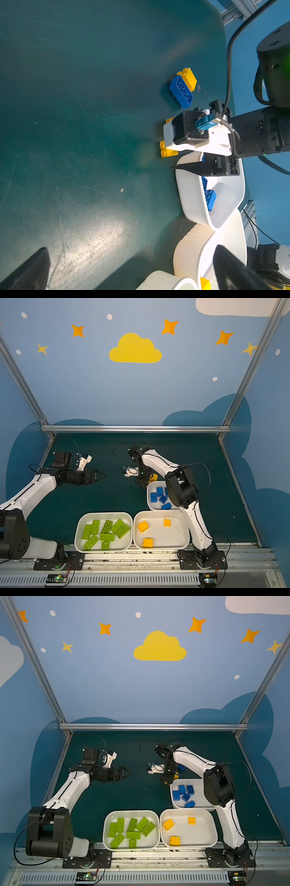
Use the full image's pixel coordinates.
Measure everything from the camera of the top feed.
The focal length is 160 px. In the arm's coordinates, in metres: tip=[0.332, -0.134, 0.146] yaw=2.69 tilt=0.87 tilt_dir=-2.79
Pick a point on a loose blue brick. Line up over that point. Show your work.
Loose blue brick: at (181, 92)
Where the gripper would land: (58, 214)
Gap right in the image ≈ 0.239 m
Gap up in the image ≈ 0.214 m
Image right, in the arm's axes = (cos(yaw), sin(yaw)) = (cos(2.69), sin(2.69)) = (-0.900, 0.436)
Image up, in the arm's axes = (-sin(yaw), cos(yaw)) = (-0.436, -0.900)
Move = gap right · image right + gap up · image up = 0.239 · (-0.900, 0.436) + 0.214 · (-0.436, -0.900) = (-0.308, -0.088) m
Target = tip + move = (0.332, -0.134) + (-0.308, -0.088) = (0.024, -0.222) m
Distance to move = √((-0.308)² + (-0.088)²) = 0.320 m
Lined up before the move (within 0.02 m)? 0.320 ≥ 0.02, so no
